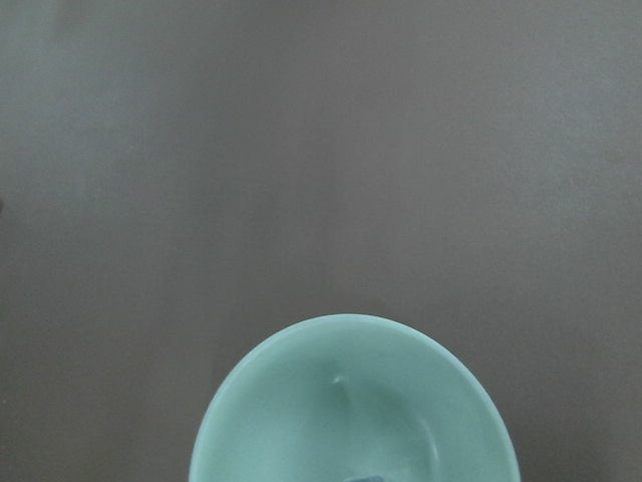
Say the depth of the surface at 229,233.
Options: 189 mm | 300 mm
300 mm
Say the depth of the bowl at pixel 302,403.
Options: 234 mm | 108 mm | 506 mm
234 mm
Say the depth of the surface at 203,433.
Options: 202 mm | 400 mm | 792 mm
202 mm
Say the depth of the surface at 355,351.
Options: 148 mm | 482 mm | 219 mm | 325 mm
219 mm
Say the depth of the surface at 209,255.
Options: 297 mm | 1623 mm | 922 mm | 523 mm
297 mm
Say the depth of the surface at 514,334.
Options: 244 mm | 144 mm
244 mm
